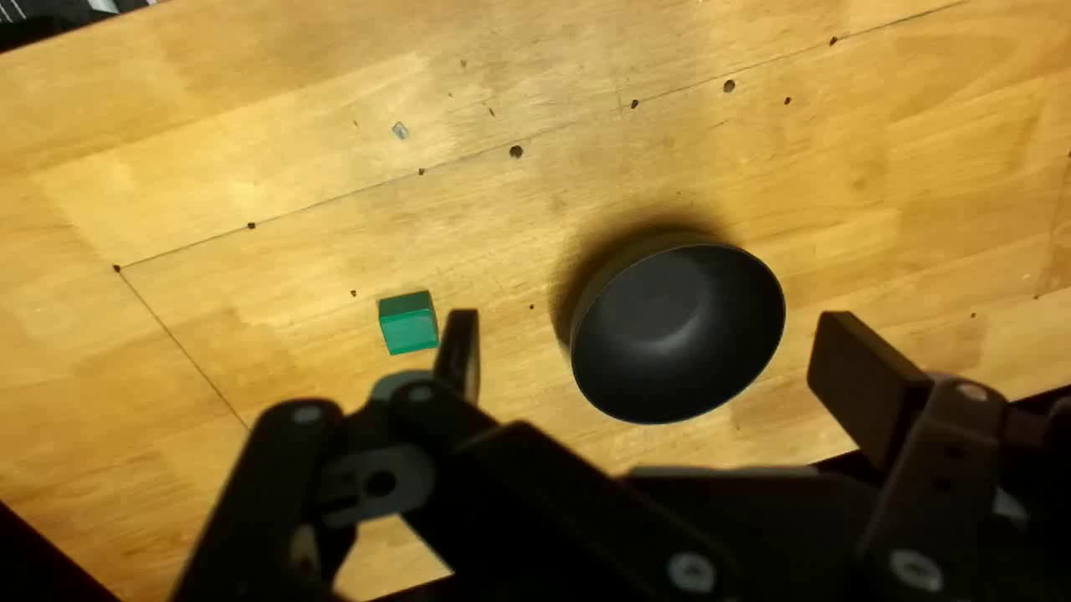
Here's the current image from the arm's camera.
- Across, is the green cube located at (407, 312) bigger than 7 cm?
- no
